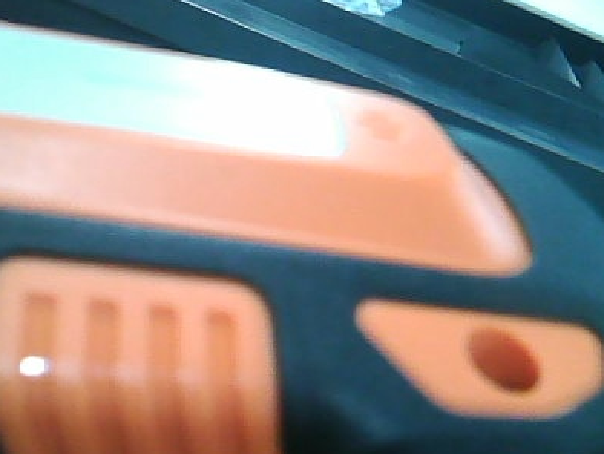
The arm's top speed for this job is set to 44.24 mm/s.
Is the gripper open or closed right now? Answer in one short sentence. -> I can't tell, because no gripper fingers can be clearly made out in the photo.
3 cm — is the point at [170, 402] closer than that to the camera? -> no
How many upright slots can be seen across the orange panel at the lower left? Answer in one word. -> Four
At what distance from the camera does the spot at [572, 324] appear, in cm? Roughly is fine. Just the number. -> 6
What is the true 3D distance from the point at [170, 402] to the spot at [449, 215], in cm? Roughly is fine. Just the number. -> 3
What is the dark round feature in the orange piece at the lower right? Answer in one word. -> Hole
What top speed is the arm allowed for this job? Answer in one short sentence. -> The arm's top speed is 44.24 mm/s.
